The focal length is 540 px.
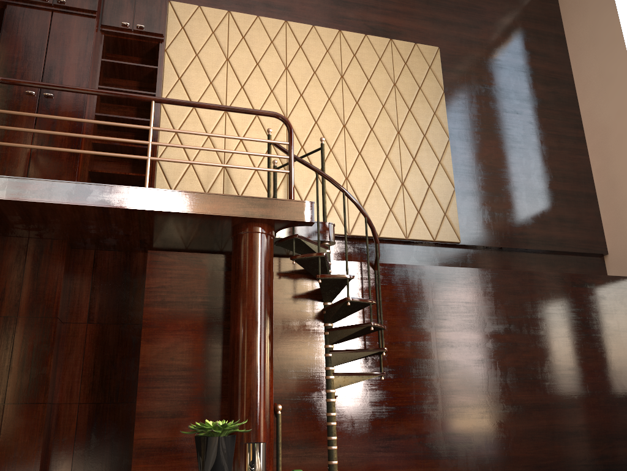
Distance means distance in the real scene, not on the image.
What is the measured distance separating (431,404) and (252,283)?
69.8 inches

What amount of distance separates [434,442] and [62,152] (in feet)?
12.1

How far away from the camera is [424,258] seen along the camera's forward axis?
5.46 metres

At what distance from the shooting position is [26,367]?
12.8 ft

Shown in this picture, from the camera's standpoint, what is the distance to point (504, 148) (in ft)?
20.0

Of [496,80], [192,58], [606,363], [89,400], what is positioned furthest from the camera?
[496,80]

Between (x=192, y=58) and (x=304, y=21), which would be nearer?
(x=192, y=58)

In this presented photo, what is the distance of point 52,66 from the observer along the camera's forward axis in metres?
4.44

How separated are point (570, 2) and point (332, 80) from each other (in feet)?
11.6

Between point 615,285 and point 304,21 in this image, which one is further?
point 304,21

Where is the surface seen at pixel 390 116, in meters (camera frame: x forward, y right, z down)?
(5.76, 0.82, -1.26)

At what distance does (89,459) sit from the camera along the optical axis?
4043mm

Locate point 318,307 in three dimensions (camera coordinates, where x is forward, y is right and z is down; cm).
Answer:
(431, 4, 57)

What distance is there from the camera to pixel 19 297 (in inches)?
159

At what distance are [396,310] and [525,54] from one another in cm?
403

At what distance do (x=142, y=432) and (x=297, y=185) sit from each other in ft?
8.42

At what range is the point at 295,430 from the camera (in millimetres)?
3972

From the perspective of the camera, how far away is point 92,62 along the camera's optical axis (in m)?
4.58

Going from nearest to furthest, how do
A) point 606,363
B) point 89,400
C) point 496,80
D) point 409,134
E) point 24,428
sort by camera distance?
point 24,428 → point 89,400 → point 606,363 → point 409,134 → point 496,80

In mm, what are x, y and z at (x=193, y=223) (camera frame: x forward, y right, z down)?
(3950, -875, -87)

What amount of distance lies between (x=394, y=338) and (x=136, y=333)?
2088 mm

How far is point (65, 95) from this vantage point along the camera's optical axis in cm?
440

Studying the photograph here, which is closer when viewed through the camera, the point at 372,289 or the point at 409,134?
the point at 372,289
